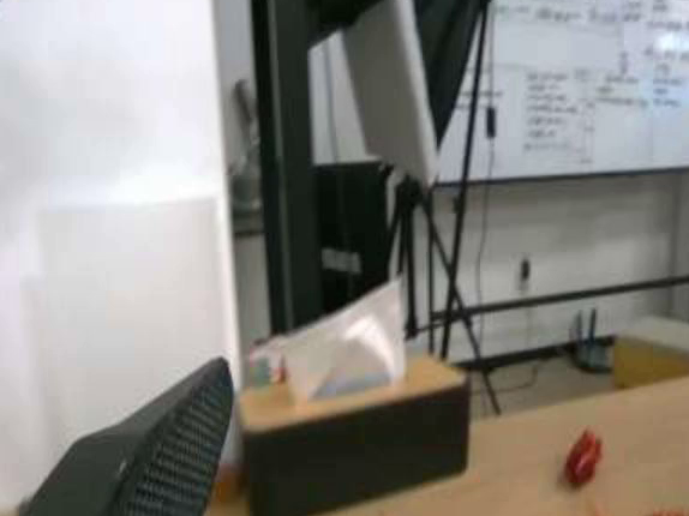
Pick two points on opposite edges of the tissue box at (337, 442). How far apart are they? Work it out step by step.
Real size ≈ 22.2 cm
Endpoints: (244, 461), (468, 417)
Size in the image = sqrt((468 - 244)^2 + (461 - 417)^2) = 228 px
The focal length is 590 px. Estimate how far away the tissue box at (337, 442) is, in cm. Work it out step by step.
Distance from the camera = focal length * real size / size in the image = 590 * 22.2 / 228 = 57.4 cm
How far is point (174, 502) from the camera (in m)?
0.094
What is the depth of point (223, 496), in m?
0.579
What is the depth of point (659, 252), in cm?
334.3
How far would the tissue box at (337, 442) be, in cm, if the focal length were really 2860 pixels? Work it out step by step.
Distance from the camera = focal length * real size / size in the image = 2860 * 22.2 / 228 = 278.5 cm
